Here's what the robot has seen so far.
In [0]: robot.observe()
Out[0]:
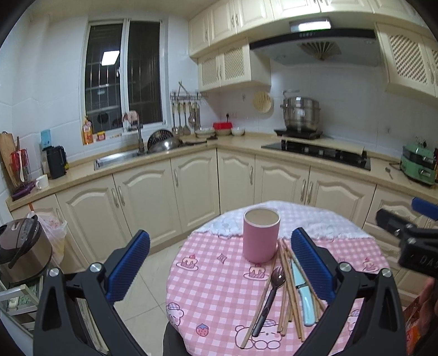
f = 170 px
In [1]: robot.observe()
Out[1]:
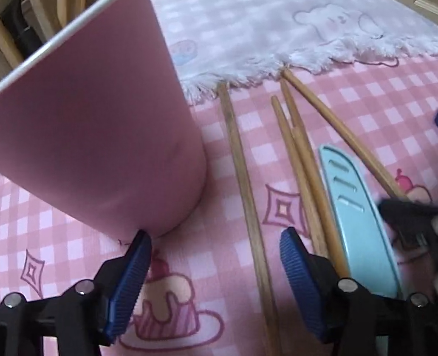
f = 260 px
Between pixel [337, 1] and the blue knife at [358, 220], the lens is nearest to the blue knife at [358, 220].
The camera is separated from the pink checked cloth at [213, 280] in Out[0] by 32.0 cm.
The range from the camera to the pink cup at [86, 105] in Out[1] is 4.8 cm.
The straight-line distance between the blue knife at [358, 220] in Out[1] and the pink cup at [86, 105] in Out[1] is 12.6 cm.
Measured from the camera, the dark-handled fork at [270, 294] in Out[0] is 27.0 cm away.
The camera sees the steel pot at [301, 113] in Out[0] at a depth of 101.4 cm.
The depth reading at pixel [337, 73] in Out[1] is 16.4 cm.
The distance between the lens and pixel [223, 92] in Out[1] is 16.4 cm.
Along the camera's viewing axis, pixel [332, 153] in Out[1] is 13.8 cm out.
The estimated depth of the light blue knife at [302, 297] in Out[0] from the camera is 24.4 cm.
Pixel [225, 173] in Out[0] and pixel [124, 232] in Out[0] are 94.2 cm apart.
